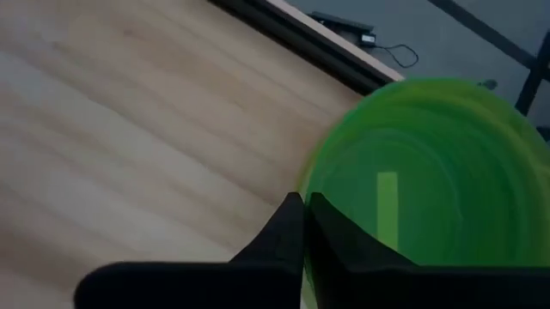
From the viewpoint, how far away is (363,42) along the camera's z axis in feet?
3.874

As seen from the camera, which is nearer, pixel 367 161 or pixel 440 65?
pixel 367 161

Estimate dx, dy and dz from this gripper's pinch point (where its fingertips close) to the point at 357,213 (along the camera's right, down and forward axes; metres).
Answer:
(0.041, 0.018, 0.067)

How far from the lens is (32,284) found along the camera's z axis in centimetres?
21.9

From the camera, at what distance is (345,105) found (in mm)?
275

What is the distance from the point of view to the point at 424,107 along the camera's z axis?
0.160m

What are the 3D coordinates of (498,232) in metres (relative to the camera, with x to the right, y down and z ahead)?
(0.136, 0.046, 0.168)

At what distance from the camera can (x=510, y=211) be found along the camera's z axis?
16.6cm

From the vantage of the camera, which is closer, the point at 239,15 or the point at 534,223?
the point at 534,223

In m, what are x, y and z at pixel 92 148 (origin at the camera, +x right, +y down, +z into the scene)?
(-0.156, -0.006, 0.237)

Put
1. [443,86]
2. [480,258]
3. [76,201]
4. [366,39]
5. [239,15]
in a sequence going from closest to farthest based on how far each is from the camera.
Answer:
[443,86]
[480,258]
[76,201]
[239,15]
[366,39]

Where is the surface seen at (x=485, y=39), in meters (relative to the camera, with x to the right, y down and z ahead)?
(1.004, -0.559, 1.323)

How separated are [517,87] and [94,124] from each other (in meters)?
1.687

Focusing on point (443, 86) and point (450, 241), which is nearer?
point (443, 86)

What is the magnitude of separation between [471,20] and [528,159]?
1550 mm

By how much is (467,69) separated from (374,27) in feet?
1.553

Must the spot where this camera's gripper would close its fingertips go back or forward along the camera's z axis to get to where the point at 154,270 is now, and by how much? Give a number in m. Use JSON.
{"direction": "back", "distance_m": 0.075}

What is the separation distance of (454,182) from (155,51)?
10.29 inches

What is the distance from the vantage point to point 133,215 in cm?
23.5

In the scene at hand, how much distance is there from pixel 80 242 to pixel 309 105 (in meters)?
0.231

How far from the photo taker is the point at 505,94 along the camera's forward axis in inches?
50.22

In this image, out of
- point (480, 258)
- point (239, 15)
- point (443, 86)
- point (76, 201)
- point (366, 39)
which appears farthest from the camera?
point (366, 39)

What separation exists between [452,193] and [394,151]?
0.048m

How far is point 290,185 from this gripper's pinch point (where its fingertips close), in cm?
14.9

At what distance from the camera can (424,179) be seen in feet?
0.582

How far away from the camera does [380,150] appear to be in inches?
6.78

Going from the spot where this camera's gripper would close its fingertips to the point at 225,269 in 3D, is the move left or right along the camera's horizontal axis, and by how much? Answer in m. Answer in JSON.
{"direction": "left", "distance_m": 0.017}
